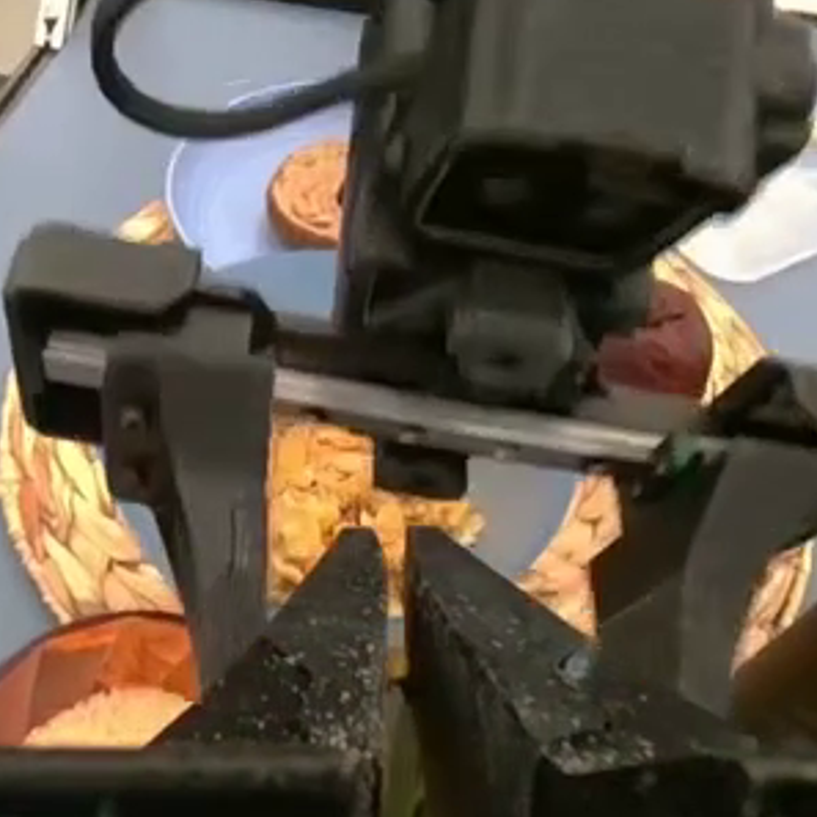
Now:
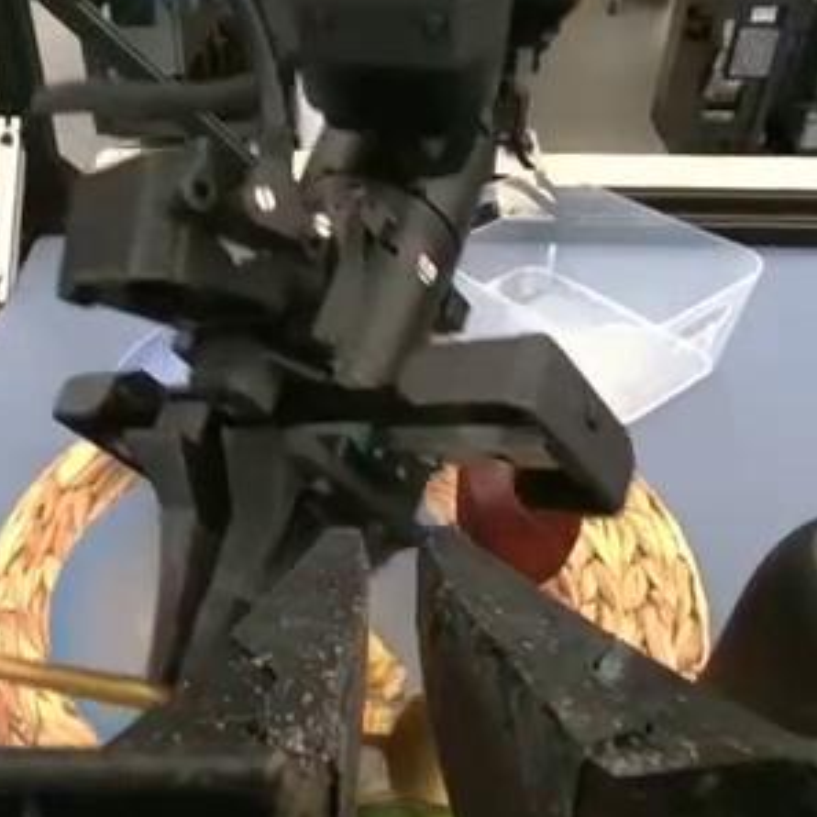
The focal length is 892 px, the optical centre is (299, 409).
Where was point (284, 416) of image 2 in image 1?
moved
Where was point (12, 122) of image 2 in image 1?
out of view
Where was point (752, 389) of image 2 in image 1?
out of view
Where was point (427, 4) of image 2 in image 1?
out of view
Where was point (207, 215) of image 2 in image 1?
moved
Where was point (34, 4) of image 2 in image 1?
out of view
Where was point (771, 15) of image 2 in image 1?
out of view
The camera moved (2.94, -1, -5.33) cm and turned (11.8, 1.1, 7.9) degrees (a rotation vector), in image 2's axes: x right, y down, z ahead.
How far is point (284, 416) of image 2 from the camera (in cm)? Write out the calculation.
In image 1: it moved, so can't triangulate
Depth ≈ 24.0 cm
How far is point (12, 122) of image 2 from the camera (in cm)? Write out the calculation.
In image 1: out of view, so can't triangulate
Depth ≈ 70.9 cm
